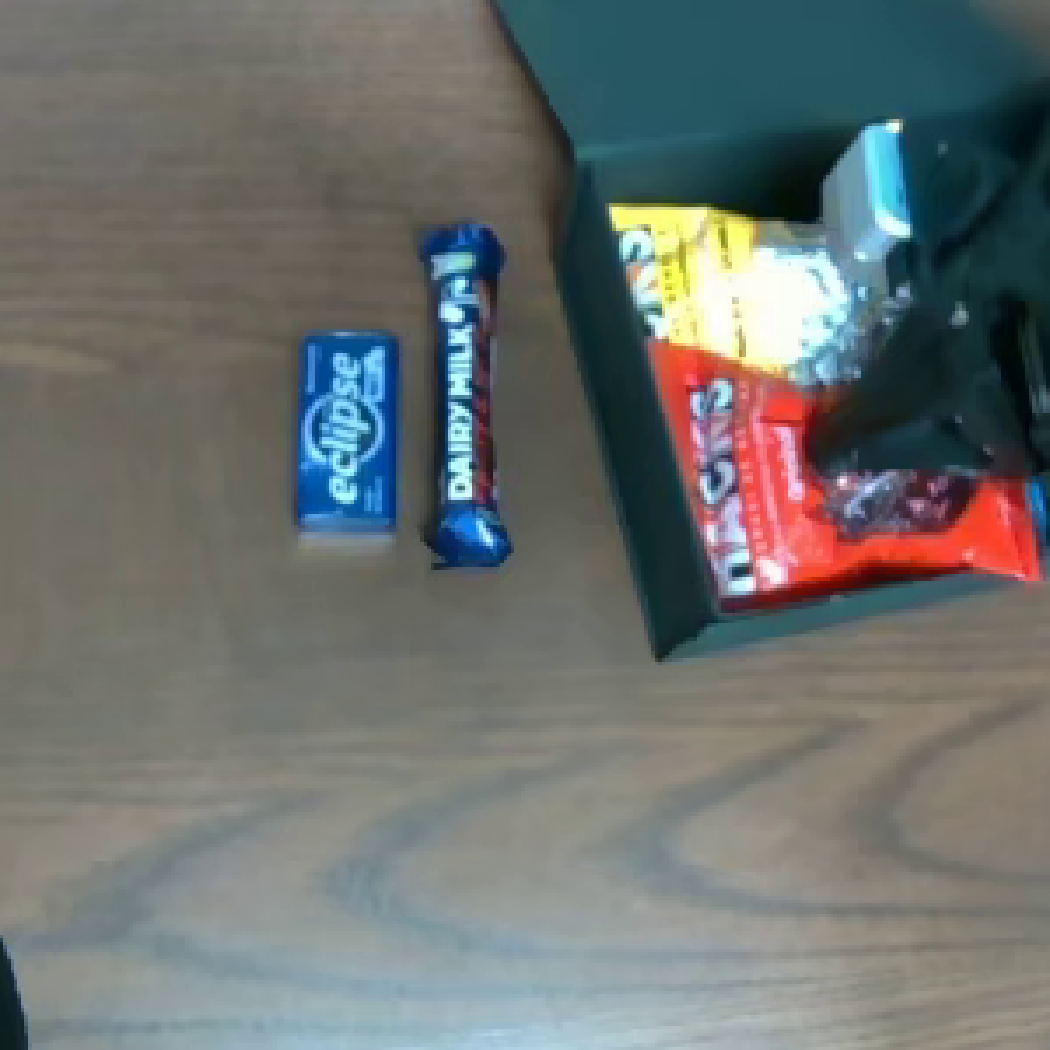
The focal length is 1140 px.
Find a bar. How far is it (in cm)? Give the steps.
Location: (463, 393)
Edge pixels: (461, 225), (469, 564)
Apparent span = √((469 − 461)² + (564 − 225)²) = 339 px
Real span ≈ 14.2 cm
Depth = focal length × real span / apparent span = 1140 × 14.2 / 339 = 47.8 cm
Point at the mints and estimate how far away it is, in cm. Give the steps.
Location: (344, 435)
Edge pixels: (346, 334), (346, 537)
Apparent span = 537 − 334 = 203 px
Real span ≈ 8.1 cm
Depth = focal length × real span / apparent span = 1140 × 8.1 / 203 = 45.5 cm
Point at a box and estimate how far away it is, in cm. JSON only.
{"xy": [635, 456], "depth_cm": 44.1}
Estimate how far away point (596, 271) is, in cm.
44.4
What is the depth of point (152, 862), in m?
0.426
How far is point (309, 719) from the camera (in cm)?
44.4
